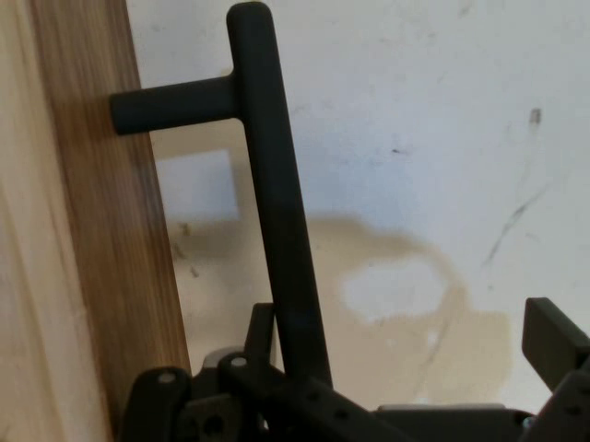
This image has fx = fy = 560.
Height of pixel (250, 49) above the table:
0.085 metres.
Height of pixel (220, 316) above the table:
0.000 metres.
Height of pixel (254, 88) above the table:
0.084 metres.
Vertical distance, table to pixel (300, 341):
0.079 metres.
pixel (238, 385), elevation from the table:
0.130 metres.
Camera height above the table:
0.251 metres.
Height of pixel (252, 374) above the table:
0.128 metres.
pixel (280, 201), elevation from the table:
0.082 metres.
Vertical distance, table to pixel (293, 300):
0.080 metres.
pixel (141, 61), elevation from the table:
0.000 metres.
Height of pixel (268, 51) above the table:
0.085 metres.
